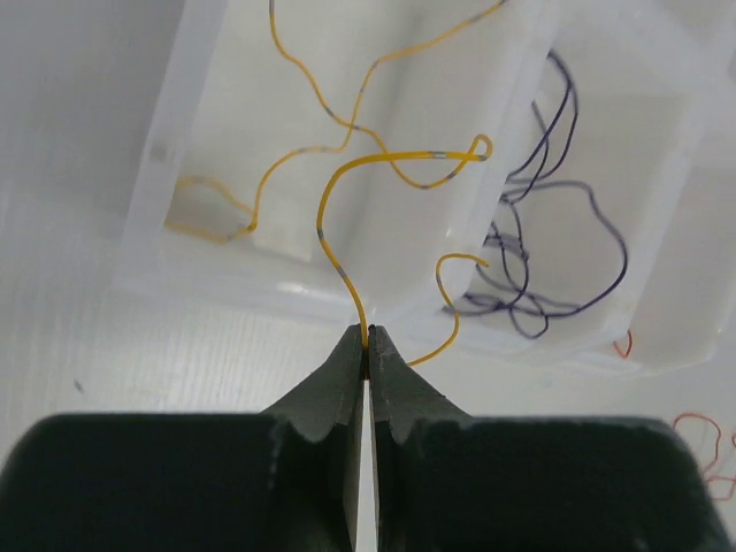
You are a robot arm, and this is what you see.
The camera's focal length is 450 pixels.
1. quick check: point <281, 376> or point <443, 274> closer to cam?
Point <443, 274> is closest.
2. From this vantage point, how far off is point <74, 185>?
Around 18.8 centimetres.
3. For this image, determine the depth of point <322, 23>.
Approximately 21.3 centimetres.
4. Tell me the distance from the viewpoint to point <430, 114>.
Point <430, 114> sits about 20.9 centimetres away.
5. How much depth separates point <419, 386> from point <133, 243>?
5.5 centimetres farther.
